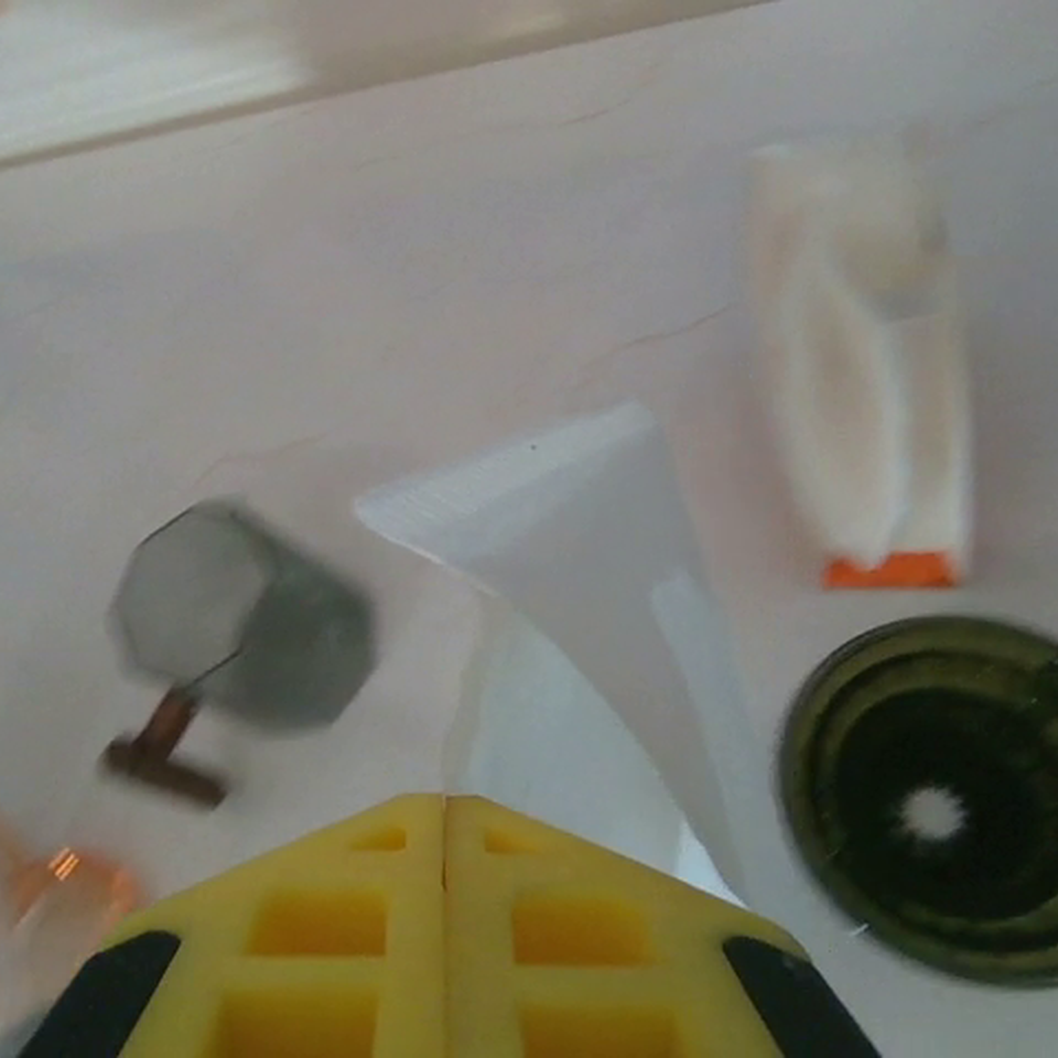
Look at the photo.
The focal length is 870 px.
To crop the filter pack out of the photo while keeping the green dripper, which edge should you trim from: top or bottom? top
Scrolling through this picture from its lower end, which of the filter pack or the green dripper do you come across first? the green dripper
